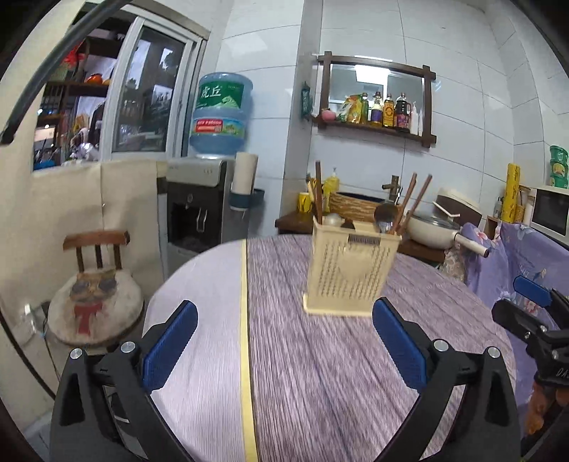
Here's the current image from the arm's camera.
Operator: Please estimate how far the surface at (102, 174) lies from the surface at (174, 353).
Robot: 85.4 cm.
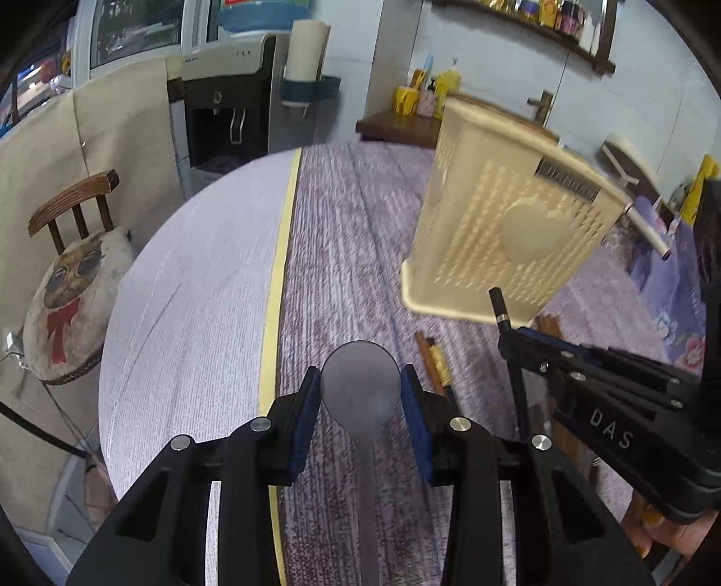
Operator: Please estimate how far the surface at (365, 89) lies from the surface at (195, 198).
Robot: 62.8 cm.
